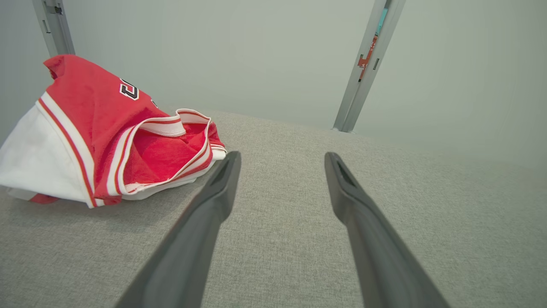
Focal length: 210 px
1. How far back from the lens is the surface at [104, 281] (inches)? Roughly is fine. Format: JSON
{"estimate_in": 7}
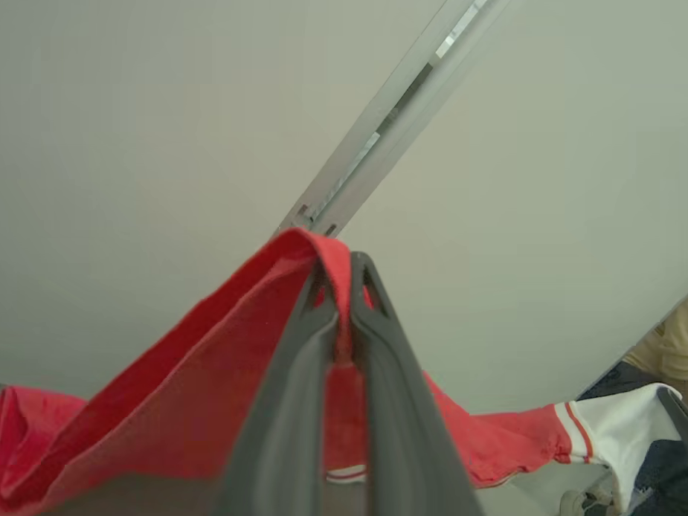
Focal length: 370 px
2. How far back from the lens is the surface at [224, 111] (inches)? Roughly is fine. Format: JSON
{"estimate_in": 15}
